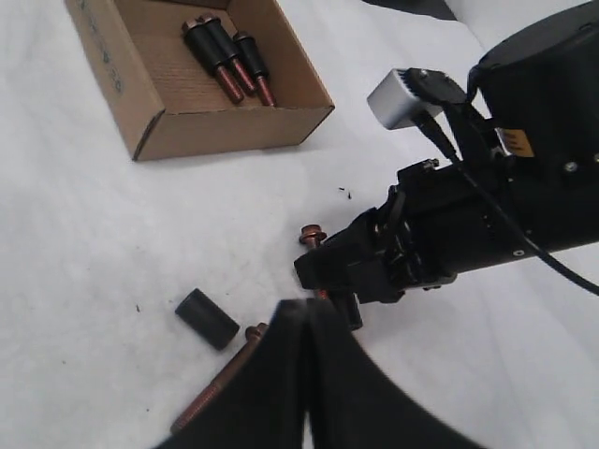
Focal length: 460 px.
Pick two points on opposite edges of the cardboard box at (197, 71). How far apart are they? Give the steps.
Actual size ≈ 15.6 cm
Edges: (98, 81), (308, 60)
Apparent size = √((308 - 98)² + (81 - 60)²) = 211 px
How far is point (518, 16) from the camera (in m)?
0.70
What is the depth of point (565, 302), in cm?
50.1
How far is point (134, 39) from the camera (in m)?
0.35
